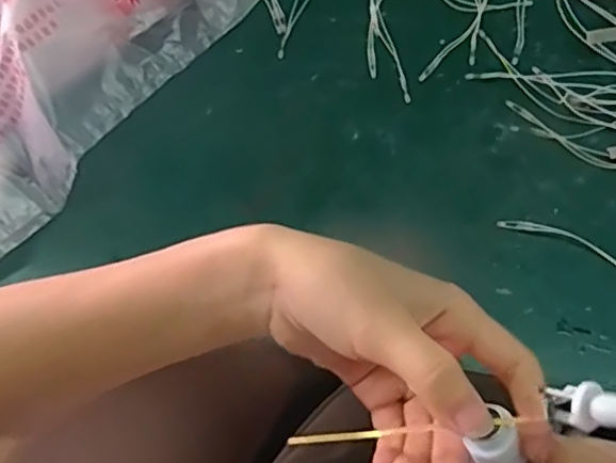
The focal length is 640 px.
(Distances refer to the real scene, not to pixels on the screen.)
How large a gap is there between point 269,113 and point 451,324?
0.23 m

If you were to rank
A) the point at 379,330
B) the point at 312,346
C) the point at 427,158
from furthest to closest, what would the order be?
the point at 427,158, the point at 312,346, the point at 379,330

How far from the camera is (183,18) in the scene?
0.46 metres

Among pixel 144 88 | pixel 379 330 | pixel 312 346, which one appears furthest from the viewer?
pixel 144 88

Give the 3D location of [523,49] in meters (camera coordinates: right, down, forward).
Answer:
(0.145, -0.122, 0.409)

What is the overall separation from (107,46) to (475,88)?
0.24 metres

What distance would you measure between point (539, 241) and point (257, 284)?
166mm

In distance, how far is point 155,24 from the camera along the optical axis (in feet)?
1.47

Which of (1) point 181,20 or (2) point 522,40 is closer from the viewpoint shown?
(2) point 522,40

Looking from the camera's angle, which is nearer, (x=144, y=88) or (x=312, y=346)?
(x=312, y=346)

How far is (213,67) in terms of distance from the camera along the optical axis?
17.84 inches

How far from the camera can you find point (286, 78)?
0.45 m

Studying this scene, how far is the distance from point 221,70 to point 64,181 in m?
0.12

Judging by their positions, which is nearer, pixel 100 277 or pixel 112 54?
pixel 100 277

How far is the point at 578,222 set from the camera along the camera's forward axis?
348 millimetres

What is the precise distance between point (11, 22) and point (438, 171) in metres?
0.27

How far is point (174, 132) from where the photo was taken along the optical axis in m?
0.44

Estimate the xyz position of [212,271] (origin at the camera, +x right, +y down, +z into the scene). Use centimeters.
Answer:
(-3.9, 1.7, 28.8)

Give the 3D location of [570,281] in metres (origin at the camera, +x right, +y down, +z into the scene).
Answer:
(0.144, 0.027, 0.332)

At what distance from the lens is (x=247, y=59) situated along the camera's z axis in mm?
458

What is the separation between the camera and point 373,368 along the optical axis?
288 mm

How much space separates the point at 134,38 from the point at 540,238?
294 millimetres

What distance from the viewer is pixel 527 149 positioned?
14.87 inches
